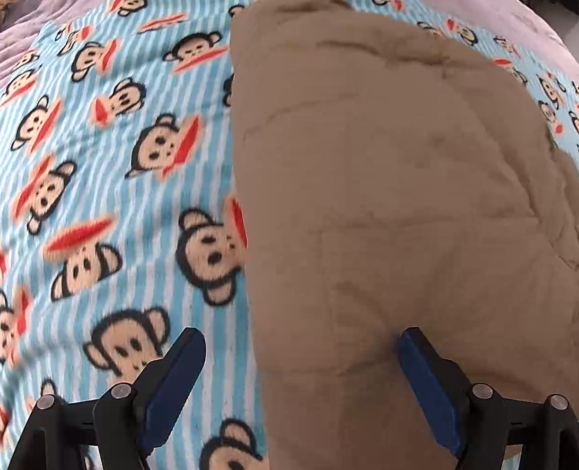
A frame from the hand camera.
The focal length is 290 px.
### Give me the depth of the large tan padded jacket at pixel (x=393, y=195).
12.0 cm

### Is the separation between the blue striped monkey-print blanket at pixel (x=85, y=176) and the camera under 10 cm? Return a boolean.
false

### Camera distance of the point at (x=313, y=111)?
13.9 cm

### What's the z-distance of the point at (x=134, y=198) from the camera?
22.1 cm

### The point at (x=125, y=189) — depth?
22.5 cm

